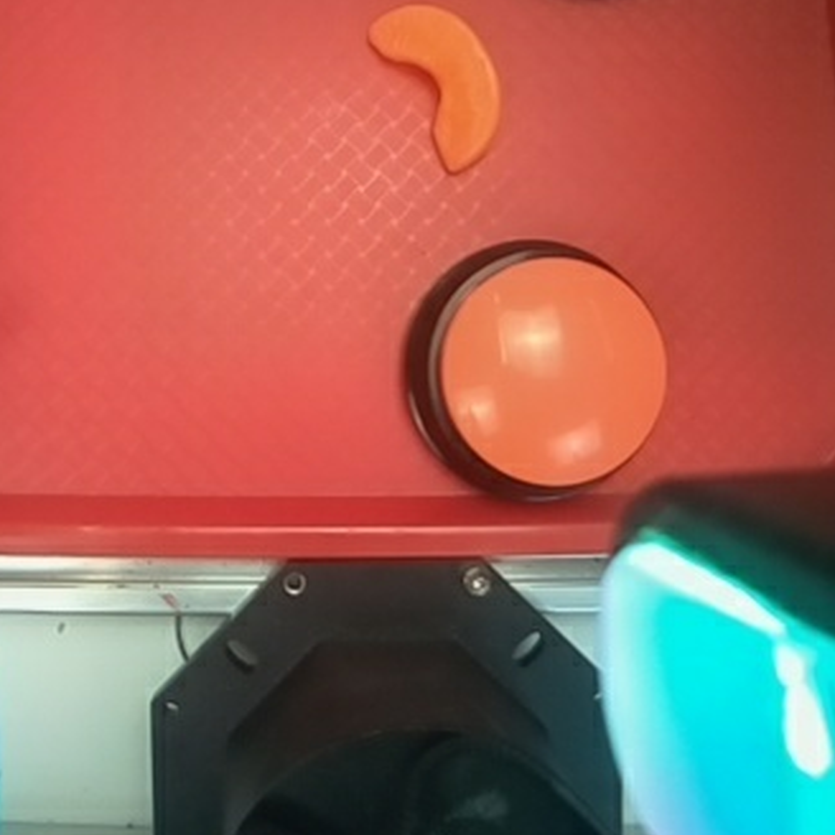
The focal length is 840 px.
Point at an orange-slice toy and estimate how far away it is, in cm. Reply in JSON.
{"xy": [444, 80], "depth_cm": 28.4}
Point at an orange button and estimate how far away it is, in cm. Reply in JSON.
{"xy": [551, 365], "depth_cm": 25.5}
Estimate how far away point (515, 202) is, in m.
0.293
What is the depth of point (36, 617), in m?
0.282
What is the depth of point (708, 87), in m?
0.297
